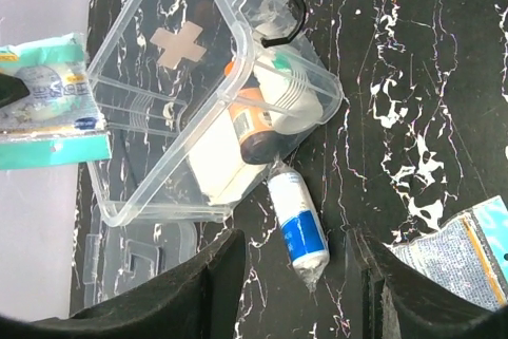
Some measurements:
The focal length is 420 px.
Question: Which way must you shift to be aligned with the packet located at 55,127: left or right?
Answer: left

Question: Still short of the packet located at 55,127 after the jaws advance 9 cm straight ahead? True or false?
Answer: true

